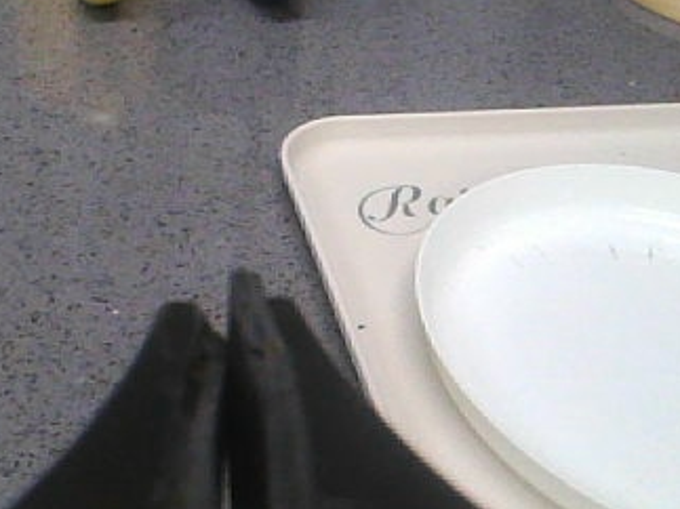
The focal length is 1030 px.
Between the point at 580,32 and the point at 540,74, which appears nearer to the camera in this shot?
the point at 540,74

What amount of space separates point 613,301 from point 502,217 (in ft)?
0.164

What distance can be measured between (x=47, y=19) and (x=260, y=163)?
16.4 centimetres

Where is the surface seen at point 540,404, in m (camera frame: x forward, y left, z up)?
(0.349, -0.063, -0.047)

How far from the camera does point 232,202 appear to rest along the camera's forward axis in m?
0.416

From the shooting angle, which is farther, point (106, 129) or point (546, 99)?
point (546, 99)

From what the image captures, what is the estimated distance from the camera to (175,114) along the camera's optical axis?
463 mm

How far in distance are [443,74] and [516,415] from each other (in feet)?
0.749

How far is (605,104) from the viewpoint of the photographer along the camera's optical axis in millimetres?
518

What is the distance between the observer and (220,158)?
1.439ft

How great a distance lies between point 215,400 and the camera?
0.101 metres

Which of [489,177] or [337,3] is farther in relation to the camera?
[337,3]

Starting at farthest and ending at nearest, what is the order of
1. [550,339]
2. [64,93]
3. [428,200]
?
1. [64,93]
2. [428,200]
3. [550,339]

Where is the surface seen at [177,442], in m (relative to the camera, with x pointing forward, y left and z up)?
(0.084, 0.013, -0.015)

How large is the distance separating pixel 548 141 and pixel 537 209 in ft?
0.230

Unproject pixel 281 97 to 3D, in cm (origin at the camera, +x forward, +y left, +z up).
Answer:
(48.6, 2.8, 7.4)

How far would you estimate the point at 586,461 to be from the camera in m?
0.333

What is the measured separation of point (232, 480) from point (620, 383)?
0.274 meters

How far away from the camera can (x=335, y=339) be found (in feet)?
1.187

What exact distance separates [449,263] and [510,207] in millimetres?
44

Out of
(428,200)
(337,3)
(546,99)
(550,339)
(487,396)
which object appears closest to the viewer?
(487,396)

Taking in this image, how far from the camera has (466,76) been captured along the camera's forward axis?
1.724 ft

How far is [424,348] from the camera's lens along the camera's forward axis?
36.3 cm
